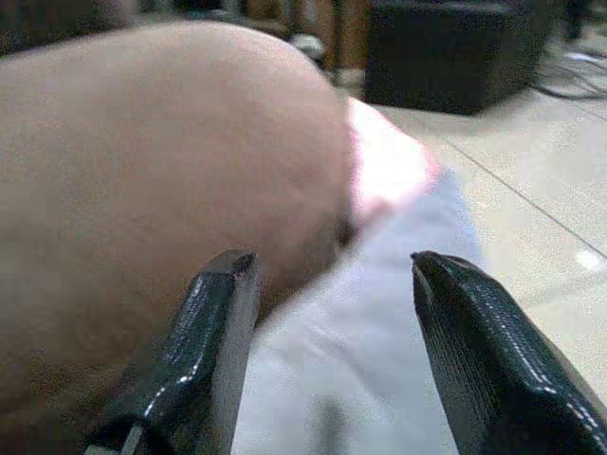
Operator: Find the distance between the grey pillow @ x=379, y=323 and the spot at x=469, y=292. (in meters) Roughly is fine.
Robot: 0.12 m
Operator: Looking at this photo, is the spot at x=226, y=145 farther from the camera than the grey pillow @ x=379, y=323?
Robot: yes
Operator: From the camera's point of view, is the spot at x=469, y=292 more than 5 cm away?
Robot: yes
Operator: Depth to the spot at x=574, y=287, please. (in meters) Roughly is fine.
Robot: 0.68 m
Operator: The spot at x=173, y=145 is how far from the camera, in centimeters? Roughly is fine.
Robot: 26 cm
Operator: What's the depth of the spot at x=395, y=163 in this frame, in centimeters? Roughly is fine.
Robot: 35 cm
